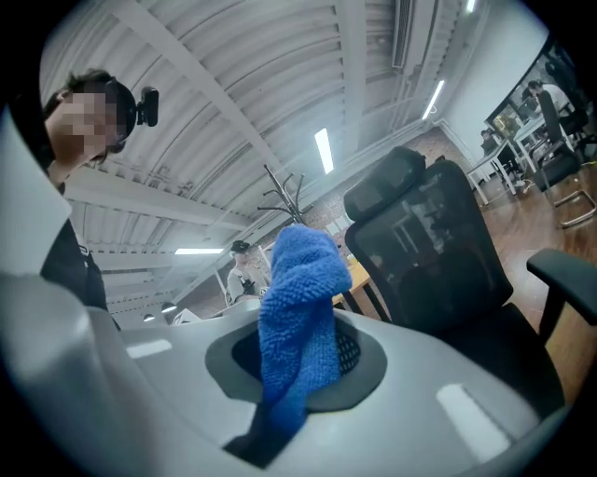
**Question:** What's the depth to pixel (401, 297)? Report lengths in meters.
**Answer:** Pixel (401, 297) lies at roughly 0.400m from the camera.

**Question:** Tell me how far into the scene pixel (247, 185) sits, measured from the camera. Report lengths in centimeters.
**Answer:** Pixel (247, 185) lies at roughly 234.3cm from the camera.

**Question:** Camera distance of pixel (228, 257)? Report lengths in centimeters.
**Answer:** From where the picture was taken, pixel (228, 257) is about 368.8cm away.

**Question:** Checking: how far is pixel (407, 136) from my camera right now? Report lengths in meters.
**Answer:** Along the camera's viewing axis, pixel (407, 136) is 2.447m out.

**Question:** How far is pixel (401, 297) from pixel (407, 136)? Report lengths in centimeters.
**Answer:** Between pixel (401, 297) and pixel (407, 136), the distance is 399.4cm.

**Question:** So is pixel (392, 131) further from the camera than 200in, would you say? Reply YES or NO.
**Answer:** NO

